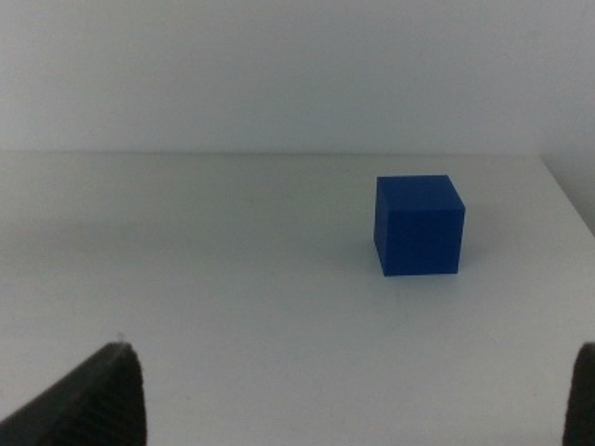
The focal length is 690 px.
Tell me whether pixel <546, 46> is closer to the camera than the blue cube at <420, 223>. no
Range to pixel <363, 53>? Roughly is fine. approx. 0.61 m
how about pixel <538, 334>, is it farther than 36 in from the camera no
